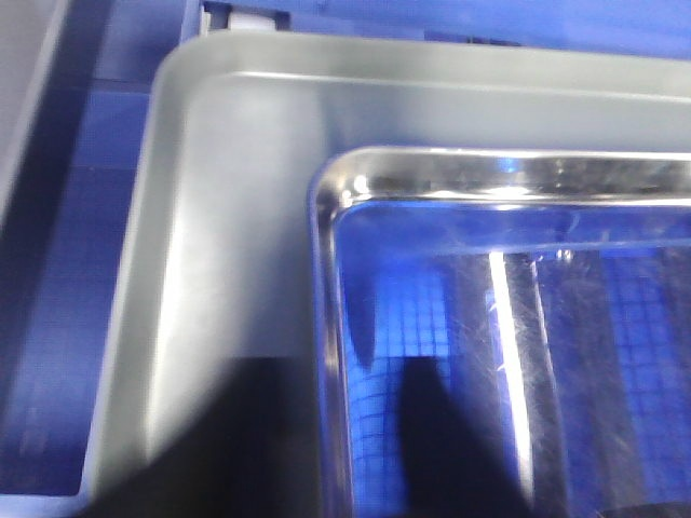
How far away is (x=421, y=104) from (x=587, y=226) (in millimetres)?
79

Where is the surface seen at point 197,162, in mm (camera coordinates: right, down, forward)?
(-48, -26, 189)

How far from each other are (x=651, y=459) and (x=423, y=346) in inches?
3.28

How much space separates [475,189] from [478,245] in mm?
21

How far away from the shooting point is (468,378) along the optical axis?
176 mm

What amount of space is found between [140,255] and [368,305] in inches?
2.90

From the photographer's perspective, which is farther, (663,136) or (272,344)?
(663,136)

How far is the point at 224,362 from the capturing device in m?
0.161

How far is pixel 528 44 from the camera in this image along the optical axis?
23.1 centimetres

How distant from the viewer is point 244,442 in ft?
0.281

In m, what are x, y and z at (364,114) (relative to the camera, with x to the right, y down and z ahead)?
(0.012, -0.046, 0.204)

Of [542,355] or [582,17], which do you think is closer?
[542,355]

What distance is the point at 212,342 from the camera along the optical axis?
0.163 m

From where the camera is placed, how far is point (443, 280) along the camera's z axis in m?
0.187

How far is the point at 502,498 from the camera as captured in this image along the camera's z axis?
0.226 ft

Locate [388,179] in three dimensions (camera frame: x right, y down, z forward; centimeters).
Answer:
(1.9, -2.0, 18.8)

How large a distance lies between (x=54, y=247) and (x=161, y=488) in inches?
5.58

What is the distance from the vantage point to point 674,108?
0.225m

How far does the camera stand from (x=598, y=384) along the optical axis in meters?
0.182

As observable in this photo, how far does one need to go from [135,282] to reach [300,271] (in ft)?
0.170
